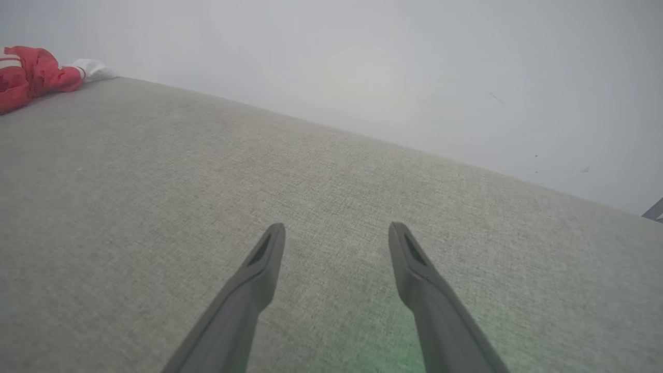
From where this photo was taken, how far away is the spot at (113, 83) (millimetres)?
382 mm.
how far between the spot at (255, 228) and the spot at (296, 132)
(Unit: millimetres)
135 mm.
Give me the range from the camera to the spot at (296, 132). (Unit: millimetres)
269 mm.
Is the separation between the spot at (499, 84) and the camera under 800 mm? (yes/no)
Yes.
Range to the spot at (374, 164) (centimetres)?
23.2 cm.
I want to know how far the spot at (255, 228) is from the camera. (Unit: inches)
6.5 in.
